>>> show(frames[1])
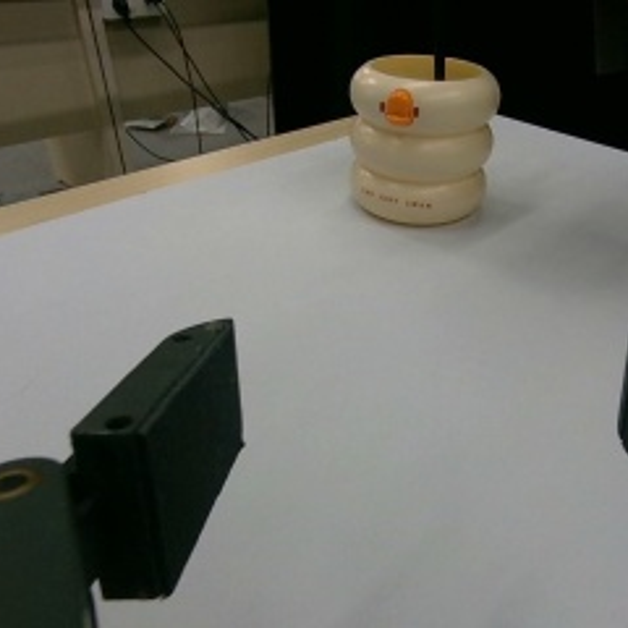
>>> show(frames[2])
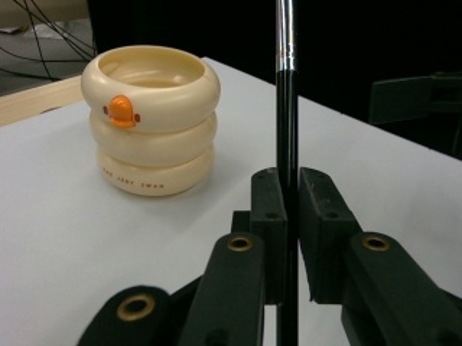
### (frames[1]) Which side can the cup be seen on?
right

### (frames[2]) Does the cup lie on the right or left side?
left

